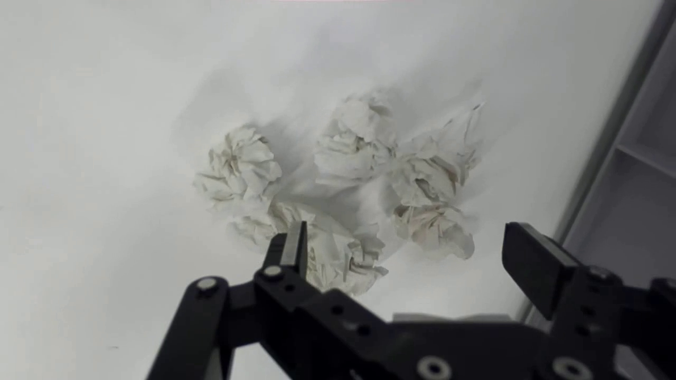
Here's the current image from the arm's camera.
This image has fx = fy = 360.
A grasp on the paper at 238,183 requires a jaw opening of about four centimetres.
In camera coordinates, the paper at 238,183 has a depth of eighteen centimetres.
